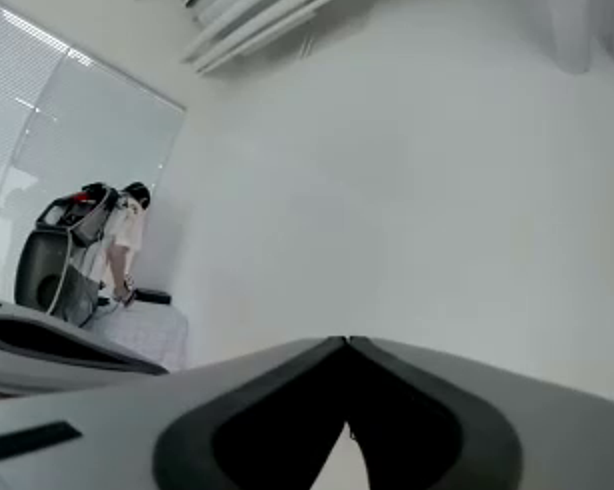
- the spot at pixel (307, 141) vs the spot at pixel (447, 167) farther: the spot at pixel (307, 141)
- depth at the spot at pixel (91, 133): 1962 mm
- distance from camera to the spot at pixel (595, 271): 615 mm
